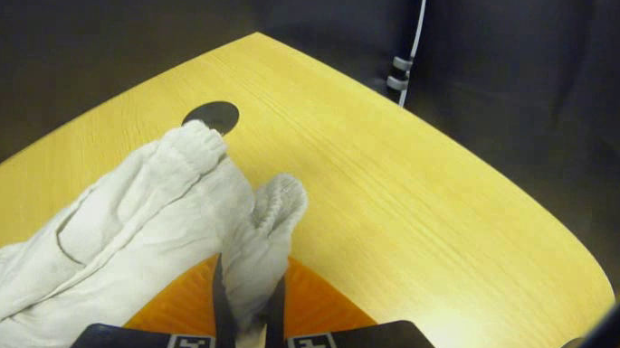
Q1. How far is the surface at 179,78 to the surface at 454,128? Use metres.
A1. 0.443 metres

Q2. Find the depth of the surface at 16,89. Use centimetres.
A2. 17.0 centimetres

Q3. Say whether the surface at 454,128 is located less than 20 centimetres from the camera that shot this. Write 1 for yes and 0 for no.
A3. 0

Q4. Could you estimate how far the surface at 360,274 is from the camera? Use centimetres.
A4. 16.3 centimetres

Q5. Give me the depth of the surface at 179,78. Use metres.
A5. 0.293 metres

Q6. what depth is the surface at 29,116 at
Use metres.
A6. 0.207 metres

